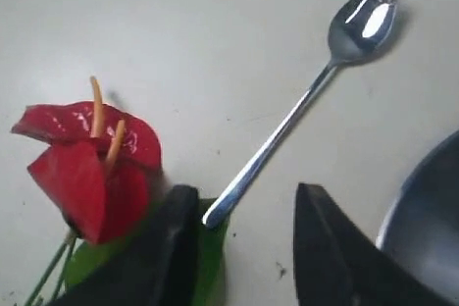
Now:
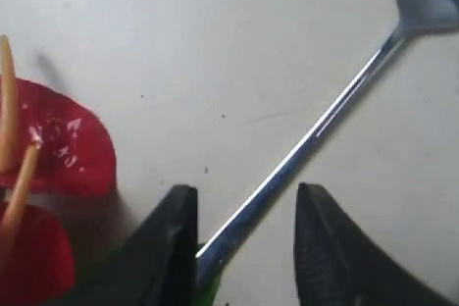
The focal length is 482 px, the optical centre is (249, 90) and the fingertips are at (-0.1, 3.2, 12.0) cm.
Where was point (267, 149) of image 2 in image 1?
[256, 137]
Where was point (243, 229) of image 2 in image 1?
[243, 186]
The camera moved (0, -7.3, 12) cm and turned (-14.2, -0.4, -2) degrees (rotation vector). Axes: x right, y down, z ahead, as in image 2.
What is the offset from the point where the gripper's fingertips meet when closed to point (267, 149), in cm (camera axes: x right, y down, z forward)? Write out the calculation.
In image 1: (256, 137)
Lens distortion: small
Corrected for the turn = (256, 137) rotated by (14.2, 0.4, 2) degrees = (260, 17)
Parallax in y = 17 − 149 = -132 px
Pixels from centre = 17 − 90 = -73 px
Depth = (focal length × move down − pixels from centre × move ahead) / parallax = (482 × (-7.3) − (-73) × 12) / (-132) = (-3518.6 − (-876)) / (-132) = -2642.6 / (-132) = 20.0 cm
Right of the camera = (x − centre x) × depth / focal length = (267 − 249) × 20.0 / 482 = 0.7 cm
Down from the camera = (y − centre y) × depth / focal length = (149 − 90) × 20.0 / 482 = 2.4 cm
From the fingertips = (right, down, depth) − fingertips = (0.7, 2.4, 20.0) − (-0.1, 3.2, 12.0) = (0.8, -0.8, 8.0) cm
Between the fingers? no
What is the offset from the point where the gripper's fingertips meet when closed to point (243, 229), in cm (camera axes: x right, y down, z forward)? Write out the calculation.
In image 1: (243, 186)
Lens distortion: small
Corrected for the turn = (243, 186) rotated by (14.2, 0.4, 2) degrees = (245, 65)
Parallax in y = 65 − 229 = -164 px
Pixels from centre = 65 − 90 = -25 px
Depth = (focal length × move down − pixels from centre × move ahead) / parallax = (482 × (-7.3) − (-25) × 12) / (-164) = (-3518.6 − (-300)) / (-164) = -3218.6 / (-164) = 19.6 cm
Right of the camera = (x − centre x) × depth / focal length = (243 − 249) × 19.6 / 482 = -0.2 cm
Down from the camera = (y − centre y) × depth / focal length = (229 − 90) × 19.6 / 482 = 5.7 cm
From the fingertips = (right, down, depth) − fingertips = (-0.2, 5.7, 19.6) − (-0.1, 3.2, 12.0) = (-0.1, 2.5, 7.6) cm
Between the fingers? no
